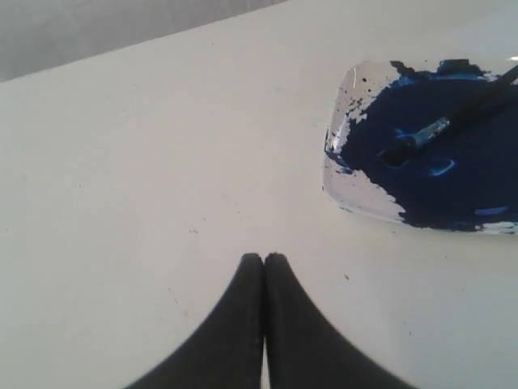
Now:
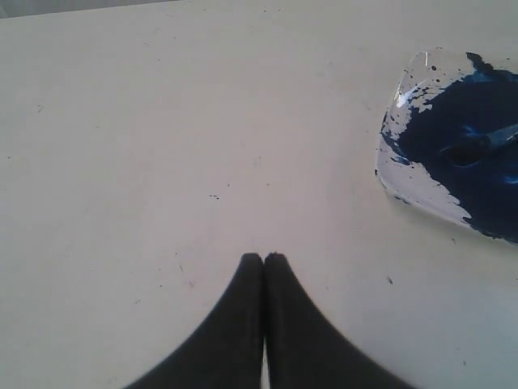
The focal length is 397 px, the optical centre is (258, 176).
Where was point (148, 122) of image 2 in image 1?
[126, 172]
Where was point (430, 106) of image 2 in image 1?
[366, 115]
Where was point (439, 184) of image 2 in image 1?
[377, 186]
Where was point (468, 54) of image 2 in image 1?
[391, 62]
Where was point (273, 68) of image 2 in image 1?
[228, 99]
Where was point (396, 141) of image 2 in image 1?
[339, 154]
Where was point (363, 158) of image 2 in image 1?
[315, 172]
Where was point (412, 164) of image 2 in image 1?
[354, 173]
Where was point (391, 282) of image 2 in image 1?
[347, 278]
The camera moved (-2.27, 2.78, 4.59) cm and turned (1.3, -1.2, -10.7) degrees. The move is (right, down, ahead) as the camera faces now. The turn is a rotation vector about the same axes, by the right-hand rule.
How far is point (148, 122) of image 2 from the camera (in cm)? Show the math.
In image 1: (126, 172)
Lens distortion: small
Without the rotation = (126, 172) rotated by (-1.3, 1.2, 10.7) degrees = (137, 157)
Shift in y = 157 − 122 = 35 px
Pixels from centre = 157 − 176 = -19 px
Depth = (focal length × move down − pixels from centre × move ahead) / shift = (397 × 2.78 − (-19) × 4.59) / 35 = (1103.66 − (-87.21)) / 35 = 1190.87 / 35 = 34.0 cm
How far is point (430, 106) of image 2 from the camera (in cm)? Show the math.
In image 1: (366, 115)
Lens distortion: small
Without the rotation = (366, 115) rotated by (-1.3, 1.2, 10.7) degrees = (383, 146)
Shift in x = 383 − 430 = -47 px
Pixels from centre = 383 − 258 = 125 px
Depth = (focal length × move right − pixels from centre × move ahead) / shift = (397 × (-2.27) − 125 × 4.59) / (-47) = (-901.19 − 573.75) / (-47) = -1474.94 / (-47) = 31.4 cm
